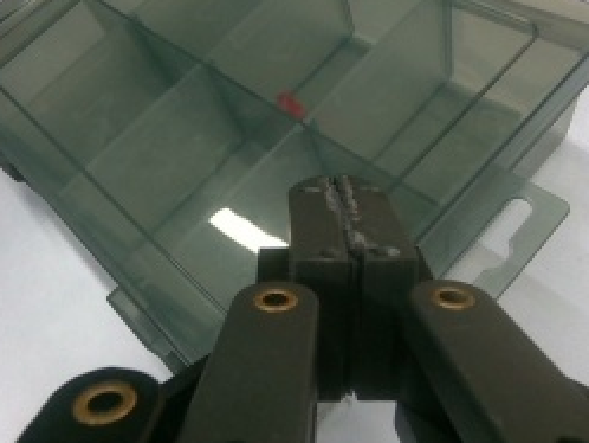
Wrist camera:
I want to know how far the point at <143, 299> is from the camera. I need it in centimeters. 13.2
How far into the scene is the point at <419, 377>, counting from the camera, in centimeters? 7.5
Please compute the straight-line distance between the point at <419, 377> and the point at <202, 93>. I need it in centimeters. 13.2
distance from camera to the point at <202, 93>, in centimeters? 17.7
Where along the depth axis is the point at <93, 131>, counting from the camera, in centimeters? 21.0
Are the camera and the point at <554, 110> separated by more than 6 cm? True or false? true
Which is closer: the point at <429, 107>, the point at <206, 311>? point at <206, 311>
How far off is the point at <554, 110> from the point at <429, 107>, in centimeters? 6.0
